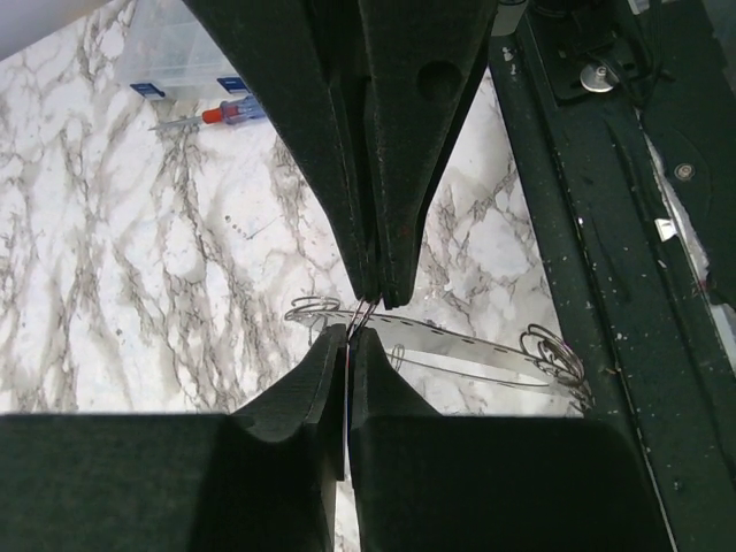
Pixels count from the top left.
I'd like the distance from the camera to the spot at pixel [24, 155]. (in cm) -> 58.7 centimetres
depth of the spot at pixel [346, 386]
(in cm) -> 12.4 centimetres
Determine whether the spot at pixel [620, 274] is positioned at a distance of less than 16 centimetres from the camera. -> No
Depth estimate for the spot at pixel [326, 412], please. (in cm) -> 8.5 centimetres
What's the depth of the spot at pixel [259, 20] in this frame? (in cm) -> 6.7 centimetres
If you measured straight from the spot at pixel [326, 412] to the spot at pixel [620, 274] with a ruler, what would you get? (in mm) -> 299 millimetres
